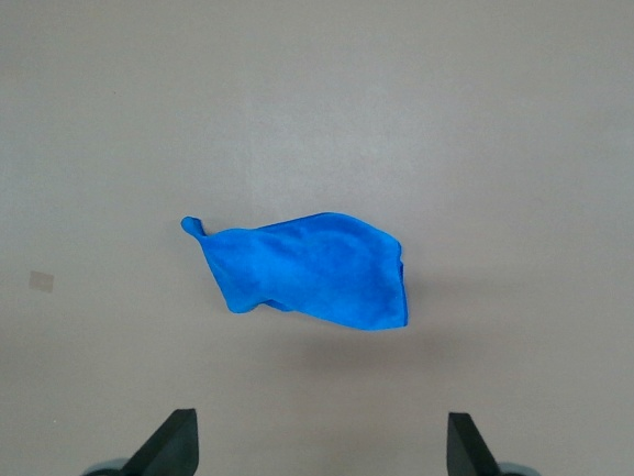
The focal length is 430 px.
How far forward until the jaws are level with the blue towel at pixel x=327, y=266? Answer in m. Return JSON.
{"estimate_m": 0.386}
